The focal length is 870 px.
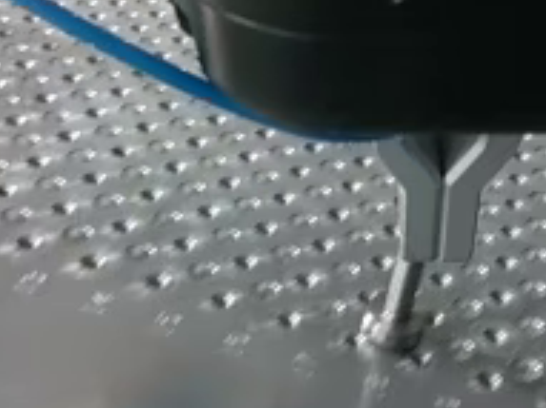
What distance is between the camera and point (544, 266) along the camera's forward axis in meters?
0.293

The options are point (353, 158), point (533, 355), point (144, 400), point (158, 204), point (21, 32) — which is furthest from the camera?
point (21, 32)

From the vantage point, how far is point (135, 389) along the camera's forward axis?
0.739 ft

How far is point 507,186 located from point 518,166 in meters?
0.019

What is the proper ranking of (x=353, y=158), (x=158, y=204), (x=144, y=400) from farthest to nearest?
1. (x=353, y=158)
2. (x=158, y=204)
3. (x=144, y=400)

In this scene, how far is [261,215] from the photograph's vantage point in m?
0.295

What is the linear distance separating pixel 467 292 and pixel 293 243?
59mm

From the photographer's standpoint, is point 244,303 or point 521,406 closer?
point 521,406

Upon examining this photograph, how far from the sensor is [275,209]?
300 mm

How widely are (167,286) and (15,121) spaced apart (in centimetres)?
10.7

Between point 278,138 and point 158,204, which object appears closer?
point 158,204

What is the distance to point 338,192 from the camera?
0.313m

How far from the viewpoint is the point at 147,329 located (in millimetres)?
243

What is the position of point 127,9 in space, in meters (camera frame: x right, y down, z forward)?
(-0.068, -0.092, 0.420)

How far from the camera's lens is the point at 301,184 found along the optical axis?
31.4cm

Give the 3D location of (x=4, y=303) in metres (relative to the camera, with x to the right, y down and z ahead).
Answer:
(-0.072, 0.027, 0.245)

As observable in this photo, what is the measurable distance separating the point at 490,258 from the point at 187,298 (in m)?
0.105

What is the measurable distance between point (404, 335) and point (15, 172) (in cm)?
14.0

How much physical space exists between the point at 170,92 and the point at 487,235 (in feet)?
0.463

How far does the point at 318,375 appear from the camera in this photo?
0.776ft

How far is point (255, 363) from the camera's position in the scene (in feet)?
0.778

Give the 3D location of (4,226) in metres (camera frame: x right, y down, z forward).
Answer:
(-0.080, 0.007, 0.273)

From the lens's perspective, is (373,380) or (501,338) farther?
(501,338)
